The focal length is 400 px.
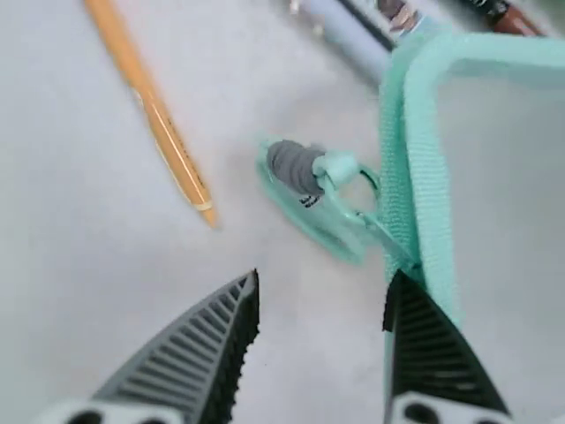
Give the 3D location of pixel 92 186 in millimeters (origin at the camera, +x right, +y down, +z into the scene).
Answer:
(-101, -14, 211)

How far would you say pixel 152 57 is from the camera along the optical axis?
0.190 m

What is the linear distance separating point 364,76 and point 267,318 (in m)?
0.143

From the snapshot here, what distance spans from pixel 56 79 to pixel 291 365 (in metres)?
0.202

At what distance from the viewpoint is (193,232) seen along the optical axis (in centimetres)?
21.9

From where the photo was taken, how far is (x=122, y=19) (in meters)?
0.185

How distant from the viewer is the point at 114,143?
0.203 m

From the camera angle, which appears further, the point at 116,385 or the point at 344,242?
the point at 344,242

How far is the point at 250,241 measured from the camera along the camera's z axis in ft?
0.720

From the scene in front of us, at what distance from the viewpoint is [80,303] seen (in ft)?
0.783

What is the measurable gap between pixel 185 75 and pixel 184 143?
3.3cm

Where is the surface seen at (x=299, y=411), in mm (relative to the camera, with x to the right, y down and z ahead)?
(11, 126, 256)

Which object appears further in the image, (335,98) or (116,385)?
(335,98)

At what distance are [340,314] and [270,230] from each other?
0.065 m

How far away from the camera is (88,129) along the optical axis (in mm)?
201

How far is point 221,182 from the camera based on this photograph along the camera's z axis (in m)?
0.209

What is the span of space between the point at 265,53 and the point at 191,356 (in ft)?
0.472

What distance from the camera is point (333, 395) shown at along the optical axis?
9.86 inches

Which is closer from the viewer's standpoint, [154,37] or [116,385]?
[116,385]

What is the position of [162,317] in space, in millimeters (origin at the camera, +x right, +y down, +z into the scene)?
(-72, 62, 238)

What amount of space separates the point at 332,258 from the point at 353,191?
0.039 m
